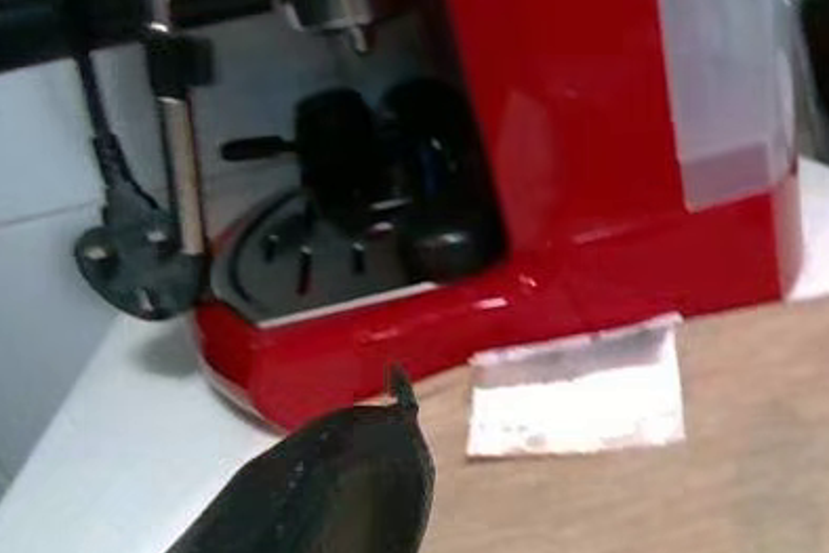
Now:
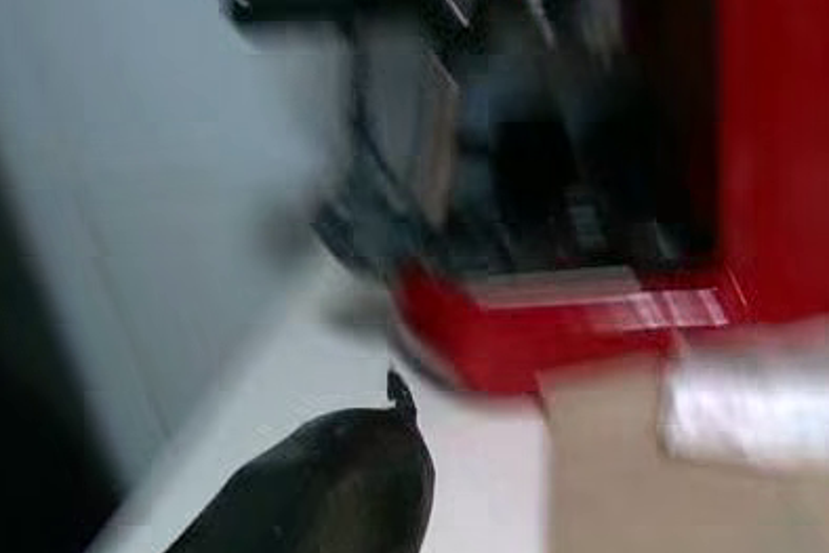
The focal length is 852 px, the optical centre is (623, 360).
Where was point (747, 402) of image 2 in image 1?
[548, 389]
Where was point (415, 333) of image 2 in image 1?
[210, 364]
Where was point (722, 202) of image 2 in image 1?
[496, 180]
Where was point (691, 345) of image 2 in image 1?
[493, 331]
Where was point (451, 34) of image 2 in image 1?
[159, 46]
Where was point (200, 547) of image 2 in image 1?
on the gripper
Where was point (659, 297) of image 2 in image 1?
[451, 287]
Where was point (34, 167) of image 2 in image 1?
out of view
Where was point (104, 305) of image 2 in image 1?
out of view
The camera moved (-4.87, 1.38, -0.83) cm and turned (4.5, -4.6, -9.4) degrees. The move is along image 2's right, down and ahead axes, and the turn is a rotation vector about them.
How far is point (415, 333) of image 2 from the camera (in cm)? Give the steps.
In image 1: (210, 364)
Lens distortion: small
Without the rotation = (210, 364) rotated by (-4.5, 4.6, 9.4) degrees = (290, 370)
Parallax in x = 290 - 415 = -125 px
Pixels from centre = 290 - 623 = -333 px
Depth = (focal length · move right - pixels from centre · move ahead) / parallax = (852 · (-4.87) - (-333) · (-0.83)) / (-125) = (-4149.24 - 276.39) / (-125) = -4425.63 / (-125) = 35.4 cm
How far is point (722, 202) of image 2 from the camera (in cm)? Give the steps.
In image 1: (496, 180)
Lens distortion: small
Without the rotation = (496, 180) rotated by (-4.5, 4.6, 9.4) degrees = (591, 237)
Parallax in x = 591 - 722 = -131 px
Pixels from centre = 591 - 623 = -32 px
Depth = (focal length · move right - pixels from centre · move ahead) / parallax = (852 · (-4.87) - (-32) · (-0.83)) / (-131) = (-4149.24 - 26.56) / (-131) = -4175.8 / (-131) = 31.9 cm
